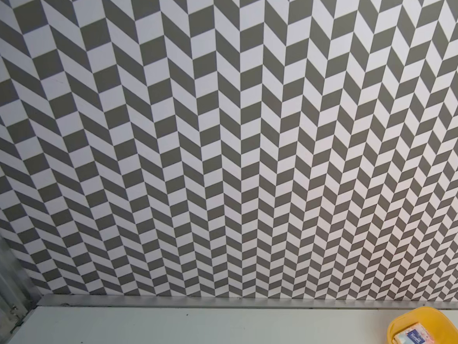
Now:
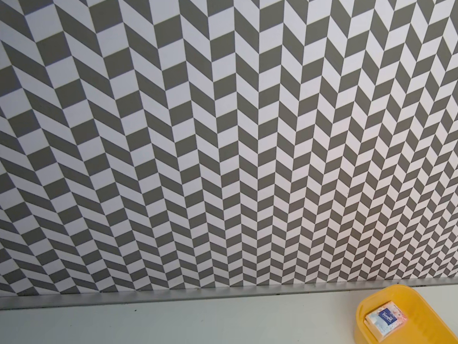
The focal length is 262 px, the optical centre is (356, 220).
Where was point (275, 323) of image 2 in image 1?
[309, 336]
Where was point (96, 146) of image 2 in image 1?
[177, 170]
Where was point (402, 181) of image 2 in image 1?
[436, 208]
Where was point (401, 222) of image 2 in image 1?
[432, 246]
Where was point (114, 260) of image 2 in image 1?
[173, 267]
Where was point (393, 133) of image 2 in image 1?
[431, 165]
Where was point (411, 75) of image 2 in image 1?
[453, 115]
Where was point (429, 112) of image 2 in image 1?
out of view
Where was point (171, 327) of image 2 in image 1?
[216, 332]
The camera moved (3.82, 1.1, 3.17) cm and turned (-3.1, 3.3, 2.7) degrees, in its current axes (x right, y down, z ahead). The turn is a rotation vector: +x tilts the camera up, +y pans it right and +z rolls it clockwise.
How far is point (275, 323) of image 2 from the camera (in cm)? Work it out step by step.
Same point in image 1: (309, 336)
Lens distortion: small, but non-square pixels can throw off triangulation
Depth by eye ≈ 49.4 cm
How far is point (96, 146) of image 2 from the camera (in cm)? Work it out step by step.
Same point in image 1: (177, 170)
Lens distortion: small
Without the rotation = (177, 170) rotated by (3.1, -3.3, -2.7) degrees = (149, 162)
Disparity in x = 149 - 96 = 53 px
Pixels from centre = 149 - 356 = -207 px
Depth = (focal length * move right - pixels from centre * move ahead) / disparity = (262 * 3.82 - (-207) * 3.17) / 53 = (1000.84 - (-656.19)) / 53 = 1657.03 / 53 = 31.3 cm
